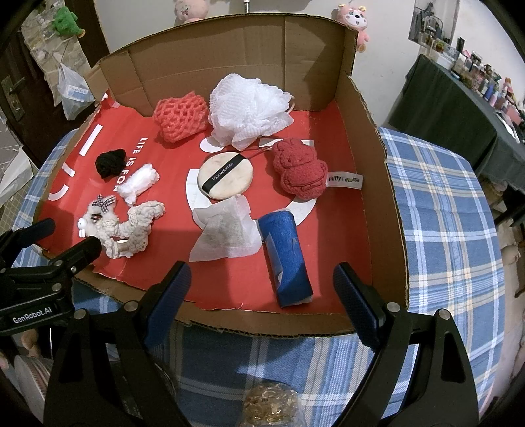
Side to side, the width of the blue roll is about 2.5 cm.
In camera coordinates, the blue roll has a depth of 14.8 cm.
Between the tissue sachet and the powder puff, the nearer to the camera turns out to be the tissue sachet.
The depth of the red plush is 17.1 cm.
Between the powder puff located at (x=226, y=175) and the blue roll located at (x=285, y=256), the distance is 9.5 cm.
